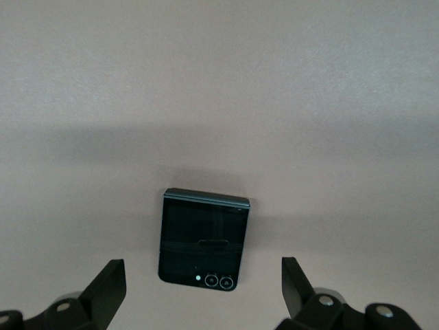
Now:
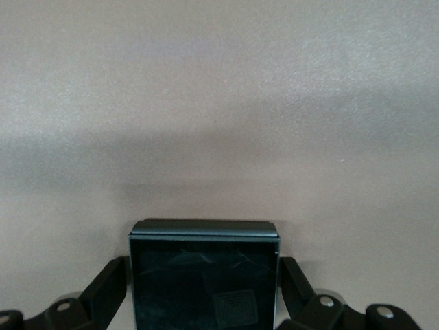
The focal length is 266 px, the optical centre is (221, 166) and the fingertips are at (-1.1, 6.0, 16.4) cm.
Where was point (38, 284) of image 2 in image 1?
[101, 221]
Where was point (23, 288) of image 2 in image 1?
[91, 222]
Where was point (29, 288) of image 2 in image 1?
[95, 222]
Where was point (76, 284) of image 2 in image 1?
[124, 222]
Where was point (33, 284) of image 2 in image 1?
[98, 220]
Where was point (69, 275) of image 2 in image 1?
[121, 217]
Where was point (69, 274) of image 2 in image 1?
[121, 217]
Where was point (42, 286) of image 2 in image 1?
[103, 222]
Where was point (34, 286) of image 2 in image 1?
[98, 222]
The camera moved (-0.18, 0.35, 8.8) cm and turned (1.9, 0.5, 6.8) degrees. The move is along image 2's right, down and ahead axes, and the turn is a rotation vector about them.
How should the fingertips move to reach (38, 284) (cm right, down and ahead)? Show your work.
Match in image 1: (101, 221)
Lens distortion: small
With the camera's turn undone = (101, 221) rotated by (-1.9, -0.5, -6.8) degrees = (105, 245)
Parallax in x = 105 - 38 = 67 px
Pixels from centre = 105 - 221 = -116 px
Depth = (focal length * move right - pixels from centre * move ahead) / parallax = (266 * (-0.18) - (-116) * 8.8) / 67 = (-47.88 - (-1020.8)) / 67 = 972.92 / 67 = 14.5 cm
Right of the camera = (x - centre x) * depth / focal length = (38 - 221) * 14.5 / 266 = -10.0 cm
Down from the camera = (y - centre y) * depth / focal length = (284 - 166) * 14.5 / 266 = 6.4 cm
Offset = (right, down, depth) - fingertips = (-10.0, 6.4, 14.5) - (-1.1, 6.0, 16.4) = (-8.9, 0.4, -1.9) cm
Between the fingers? no
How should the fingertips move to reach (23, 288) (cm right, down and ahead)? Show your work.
Match in image 1: (91, 222)
Lens distortion: small
With the camera's turn undone = (91, 222) rotated by (-1.9, -0.5, -6.8) degrees = (95, 247)
Parallax in x = 95 - 23 = 72 px
Pixels from centre = 95 - 221 = -126 px
Depth = (focal length * move right - pixels from centre * move ahead) / parallax = (266 * (-0.18) - (-126) * 8.8) / 72 = (-47.88 - (-1108.8)) / 72 = 1060.92 / 72 = 14.7 cm
Right of the camera = (x - centre x) * depth / focal length = (23 - 221) * 14.7 / 266 = -10.9 cm
Down from the camera = (y - centre y) * depth / focal length = (288 - 166) * 14.7 / 266 = 6.7 cm
Offset = (right, down, depth) - fingertips = (-10.9, 6.7, 14.7) - (-1.1, 6.0, 16.4) = (-9.8, 0.7, -1.7) cm
Between the fingers? no
